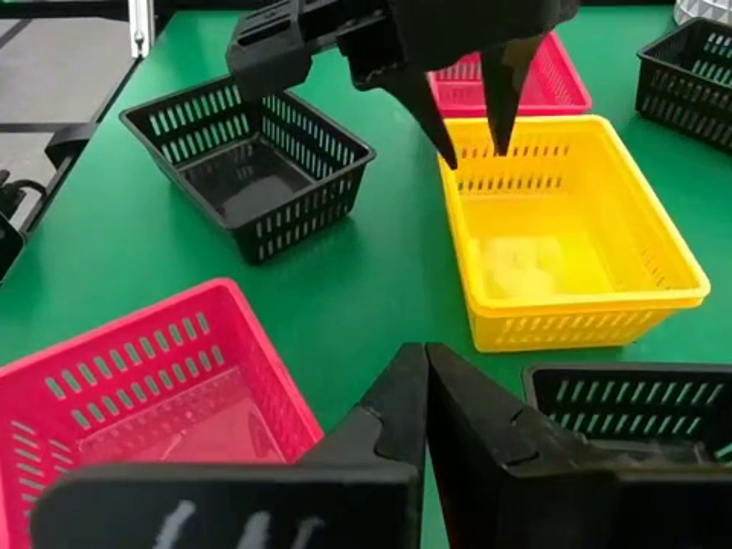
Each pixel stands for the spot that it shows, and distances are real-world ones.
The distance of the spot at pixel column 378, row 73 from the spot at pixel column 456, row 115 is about 15.5 centimetres.
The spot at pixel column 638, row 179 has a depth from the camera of 26.9 centimetres.
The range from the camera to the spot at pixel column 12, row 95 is 203.9 centimetres.
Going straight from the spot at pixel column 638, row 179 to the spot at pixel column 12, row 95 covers 247.7 centimetres.
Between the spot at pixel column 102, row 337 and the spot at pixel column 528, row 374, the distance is 18.6 centimetres.
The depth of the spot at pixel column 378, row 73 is 20.1 centimetres.
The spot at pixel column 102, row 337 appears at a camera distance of 22.0 centimetres.
